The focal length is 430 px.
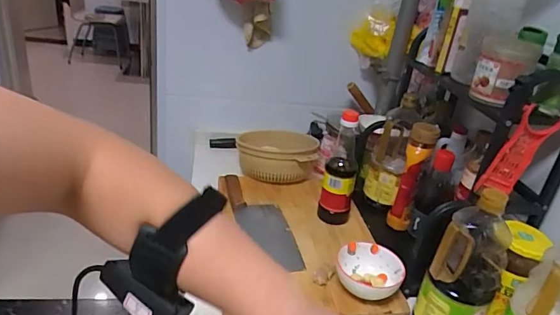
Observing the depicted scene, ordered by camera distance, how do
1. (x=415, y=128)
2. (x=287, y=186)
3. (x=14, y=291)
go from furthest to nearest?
1. (x=14, y=291)
2. (x=287, y=186)
3. (x=415, y=128)

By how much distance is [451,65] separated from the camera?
0.795 meters

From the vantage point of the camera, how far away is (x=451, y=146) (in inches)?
33.57

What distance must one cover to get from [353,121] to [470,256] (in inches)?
12.91

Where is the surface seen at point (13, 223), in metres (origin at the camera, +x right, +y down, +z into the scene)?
(-1.032, 0.255, 1.647)

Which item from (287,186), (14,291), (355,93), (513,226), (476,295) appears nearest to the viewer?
(476,295)

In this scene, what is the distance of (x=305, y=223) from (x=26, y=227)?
1285mm

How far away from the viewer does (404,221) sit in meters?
0.886

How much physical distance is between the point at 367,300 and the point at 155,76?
1062mm

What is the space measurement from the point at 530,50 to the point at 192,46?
0.886 m

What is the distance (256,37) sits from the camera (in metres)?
1.118

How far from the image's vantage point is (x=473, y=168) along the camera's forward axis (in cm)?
71.9

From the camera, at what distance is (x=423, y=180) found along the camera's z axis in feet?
2.861

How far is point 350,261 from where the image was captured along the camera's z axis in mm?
756

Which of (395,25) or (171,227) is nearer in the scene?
(171,227)

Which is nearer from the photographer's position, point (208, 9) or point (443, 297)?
point (443, 297)

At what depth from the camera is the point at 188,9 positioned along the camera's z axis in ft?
3.561

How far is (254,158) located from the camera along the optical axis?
39.75 inches

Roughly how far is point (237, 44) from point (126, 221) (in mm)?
1010

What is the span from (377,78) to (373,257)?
0.553m

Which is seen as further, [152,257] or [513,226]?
[513,226]

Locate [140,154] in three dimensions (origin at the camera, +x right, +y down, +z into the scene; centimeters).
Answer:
(-9.8, -0.2, 29.9)

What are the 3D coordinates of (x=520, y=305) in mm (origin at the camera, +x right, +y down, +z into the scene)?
(335, 206, 594)
